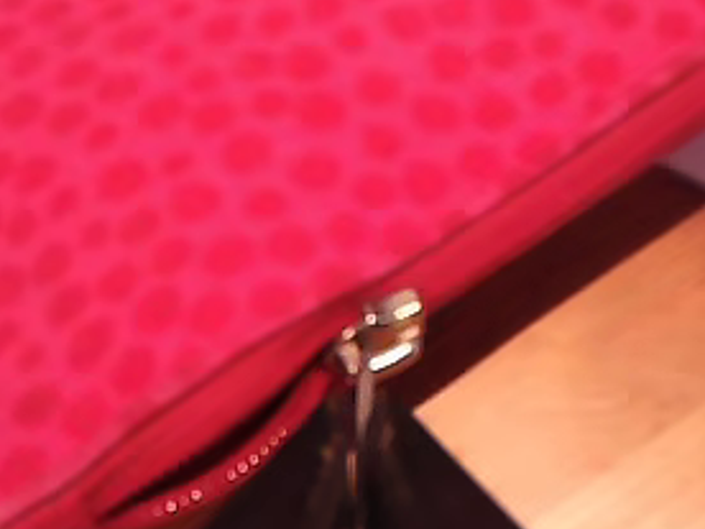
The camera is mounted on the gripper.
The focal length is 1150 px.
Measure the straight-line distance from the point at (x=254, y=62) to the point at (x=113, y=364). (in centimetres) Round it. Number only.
5

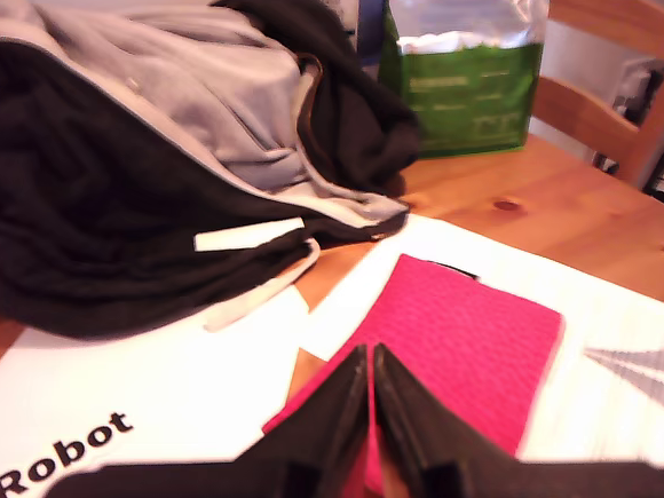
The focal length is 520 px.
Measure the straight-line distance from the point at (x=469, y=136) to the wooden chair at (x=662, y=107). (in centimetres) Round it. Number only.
23

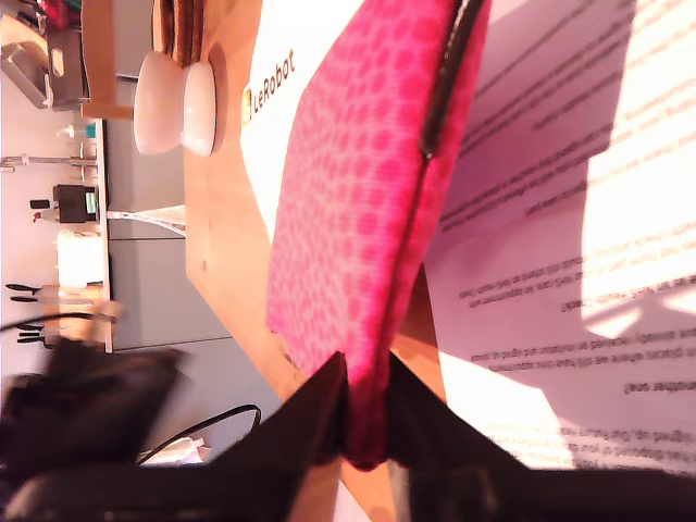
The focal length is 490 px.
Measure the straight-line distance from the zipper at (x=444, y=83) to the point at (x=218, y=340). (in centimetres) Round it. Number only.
279

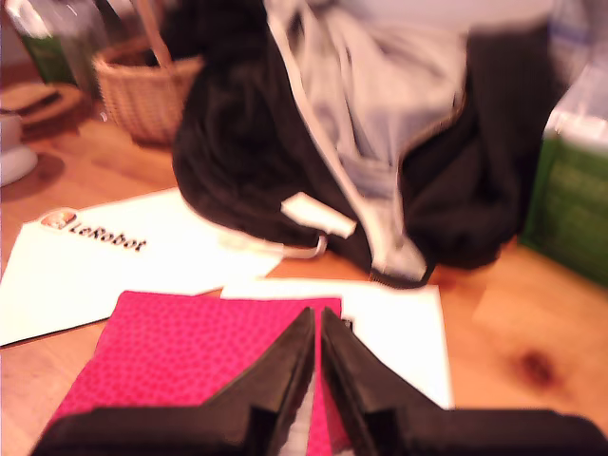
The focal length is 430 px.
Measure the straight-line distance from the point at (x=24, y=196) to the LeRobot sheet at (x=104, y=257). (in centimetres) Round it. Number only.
22

